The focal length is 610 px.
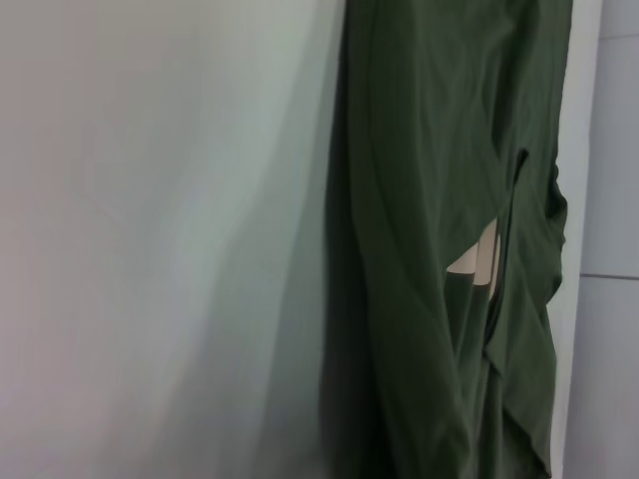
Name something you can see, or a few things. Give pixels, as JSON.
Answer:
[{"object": "shirt", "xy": [432, 198]}]

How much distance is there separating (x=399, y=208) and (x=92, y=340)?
0.400ft

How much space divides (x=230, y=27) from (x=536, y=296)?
1.234 feet

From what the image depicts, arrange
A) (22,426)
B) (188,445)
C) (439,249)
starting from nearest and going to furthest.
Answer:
(22,426)
(188,445)
(439,249)

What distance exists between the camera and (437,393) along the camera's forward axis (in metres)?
0.218

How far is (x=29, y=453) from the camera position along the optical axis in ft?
0.365

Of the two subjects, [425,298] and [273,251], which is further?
[425,298]

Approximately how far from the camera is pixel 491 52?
36.0 cm

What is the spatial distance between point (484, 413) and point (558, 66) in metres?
0.365

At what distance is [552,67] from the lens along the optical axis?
57.0 cm

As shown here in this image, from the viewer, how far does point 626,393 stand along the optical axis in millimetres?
850

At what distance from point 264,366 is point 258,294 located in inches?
0.85

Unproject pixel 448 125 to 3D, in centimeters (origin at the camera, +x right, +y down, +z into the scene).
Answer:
(6.1, -5.4, 29.2)

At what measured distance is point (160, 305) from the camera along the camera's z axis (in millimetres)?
138

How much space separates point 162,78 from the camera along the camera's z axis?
135 millimetres

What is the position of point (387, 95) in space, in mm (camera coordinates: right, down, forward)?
(23, -50, 212)

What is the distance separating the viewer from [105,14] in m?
0.121
